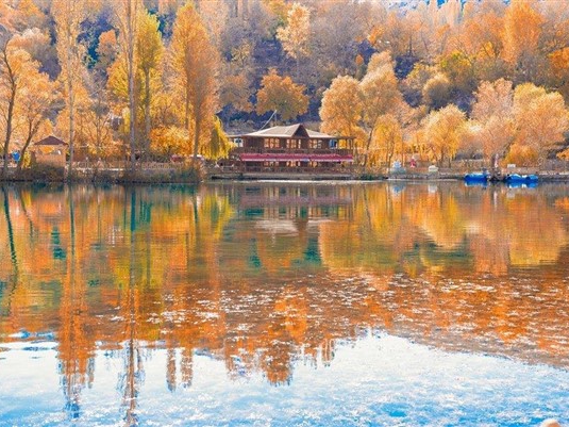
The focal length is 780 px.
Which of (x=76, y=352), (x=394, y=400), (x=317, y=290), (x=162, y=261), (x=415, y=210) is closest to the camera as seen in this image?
(x=394, y=400)

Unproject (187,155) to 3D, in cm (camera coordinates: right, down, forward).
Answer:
(-957, -568, 7721)

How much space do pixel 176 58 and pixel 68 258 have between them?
49098 millimetres

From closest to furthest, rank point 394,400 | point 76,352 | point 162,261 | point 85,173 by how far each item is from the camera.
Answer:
point 394,400 → point 76,352 → point 162,261 → point 85,173

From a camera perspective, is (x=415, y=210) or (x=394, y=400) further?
(x=415, y=210)

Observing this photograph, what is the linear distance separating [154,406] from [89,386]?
1.18 metres

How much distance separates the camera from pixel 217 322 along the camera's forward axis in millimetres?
13307

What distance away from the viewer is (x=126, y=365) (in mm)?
10845

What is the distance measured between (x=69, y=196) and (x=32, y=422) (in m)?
42.2

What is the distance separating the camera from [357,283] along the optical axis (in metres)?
17.2

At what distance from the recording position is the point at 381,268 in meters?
19.5

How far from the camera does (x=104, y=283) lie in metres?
17.4

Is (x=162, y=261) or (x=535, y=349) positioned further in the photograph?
(x=162, y=261)

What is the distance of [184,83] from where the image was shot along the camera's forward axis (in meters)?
68.8

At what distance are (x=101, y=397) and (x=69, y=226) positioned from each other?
21.8m

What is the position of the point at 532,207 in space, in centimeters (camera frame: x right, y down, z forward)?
(1356, -35, 4247)

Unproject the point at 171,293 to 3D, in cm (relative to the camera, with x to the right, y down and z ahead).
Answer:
(-232, 164, 1610)

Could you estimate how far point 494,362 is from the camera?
10.8 m

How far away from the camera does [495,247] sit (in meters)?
23.7

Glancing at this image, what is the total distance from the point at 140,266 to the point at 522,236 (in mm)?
13694

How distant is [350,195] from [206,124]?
69.1 feet

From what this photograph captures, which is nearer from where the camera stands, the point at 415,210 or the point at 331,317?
the point at 331,317

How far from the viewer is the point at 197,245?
24526mm
